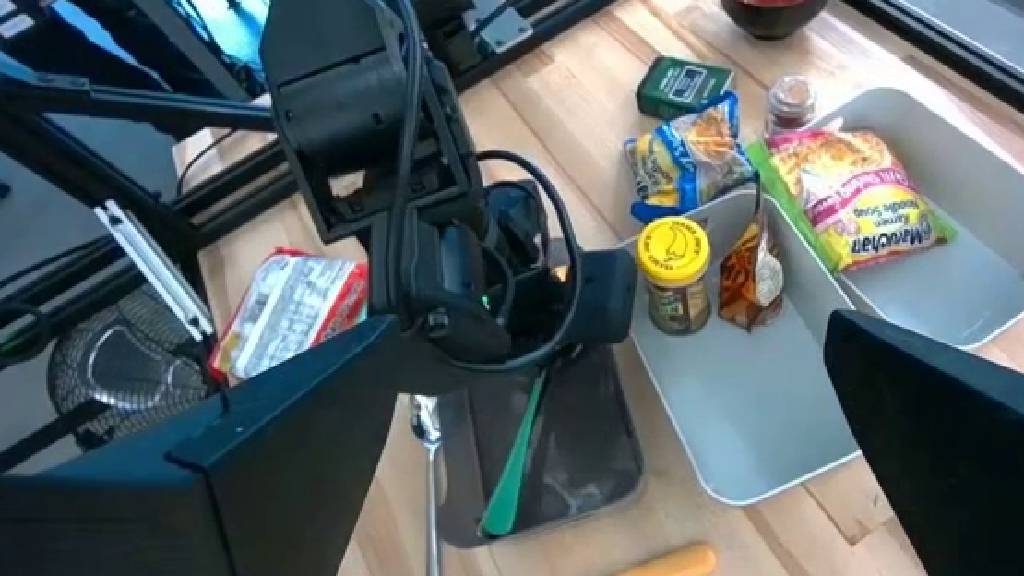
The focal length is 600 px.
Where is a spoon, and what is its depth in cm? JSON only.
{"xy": [425, 423], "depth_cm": 47.8}
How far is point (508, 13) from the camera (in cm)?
70.5
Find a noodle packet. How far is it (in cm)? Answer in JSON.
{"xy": [689, 157], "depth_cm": 49.1}
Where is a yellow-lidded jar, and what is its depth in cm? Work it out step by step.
Location: (672, 240)
Edge pixels: (642, 275), (703, 275)
Apparent span = 703 - 642 = 61 px
Actual span ~ 3.9 cm
Distance = focal length * actual span / apparent span = 600 * 3.9 / 61 = 38.4 cm
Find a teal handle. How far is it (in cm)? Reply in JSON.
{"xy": [499, 516], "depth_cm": 44.0}
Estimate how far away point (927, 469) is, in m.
0.083
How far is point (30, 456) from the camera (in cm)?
156.3
